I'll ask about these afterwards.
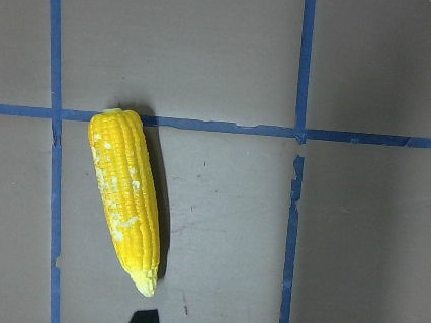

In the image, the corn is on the left.
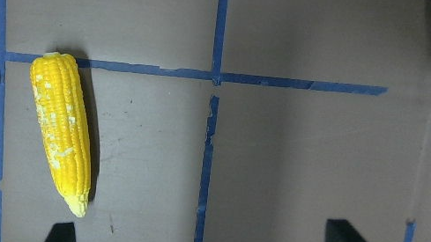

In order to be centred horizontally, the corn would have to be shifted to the right.
